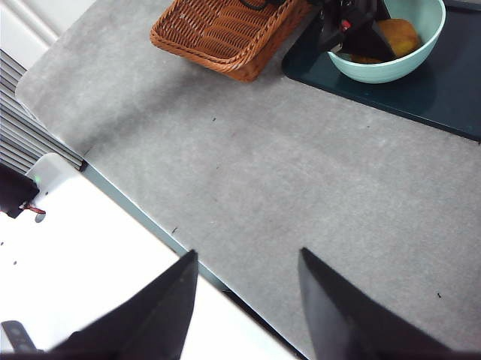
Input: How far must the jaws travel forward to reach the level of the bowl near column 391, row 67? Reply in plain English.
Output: Roughly 9.5in ahead of the tips.
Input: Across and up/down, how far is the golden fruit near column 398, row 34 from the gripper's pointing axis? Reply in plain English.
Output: Shift 6.1in to the right and 3.3in up.
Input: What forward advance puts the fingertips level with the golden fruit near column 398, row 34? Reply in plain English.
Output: 10.8in forward.
